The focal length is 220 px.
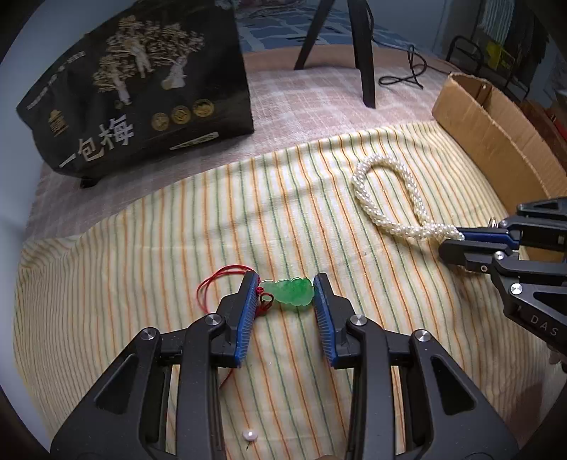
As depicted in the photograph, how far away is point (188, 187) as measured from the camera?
0.160 metres

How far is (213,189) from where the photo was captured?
0.158 metres

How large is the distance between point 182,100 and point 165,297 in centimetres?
14.7

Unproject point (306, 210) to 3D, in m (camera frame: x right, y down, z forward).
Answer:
(0.016, -0.009, 0.148)

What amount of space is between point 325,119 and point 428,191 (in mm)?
118

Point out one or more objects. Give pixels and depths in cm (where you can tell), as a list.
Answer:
- green jade pendant (290,290): 11.7 cm
- loose pearl (248,434)
- striped cloth (141,268): 13.2 cm
- red cord (212,286)
- black snack bag (141,88): 12.0 cm

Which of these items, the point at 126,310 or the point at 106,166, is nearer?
the point at 126,310

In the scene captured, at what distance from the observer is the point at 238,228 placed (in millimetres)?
144

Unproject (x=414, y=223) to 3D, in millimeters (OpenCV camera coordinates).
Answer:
(97, 0, 141)

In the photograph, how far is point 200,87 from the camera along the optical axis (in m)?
0.135

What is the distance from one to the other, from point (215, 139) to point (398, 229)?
0.169 m

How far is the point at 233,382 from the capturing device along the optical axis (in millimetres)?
101

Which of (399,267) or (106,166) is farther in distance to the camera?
(106,166)

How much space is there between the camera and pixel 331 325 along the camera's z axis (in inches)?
3.11

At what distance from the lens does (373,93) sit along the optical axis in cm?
21.1

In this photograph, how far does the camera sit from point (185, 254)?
0.447ft

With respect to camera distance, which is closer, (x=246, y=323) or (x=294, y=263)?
(x=246, y=323)

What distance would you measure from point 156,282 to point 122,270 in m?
0.037
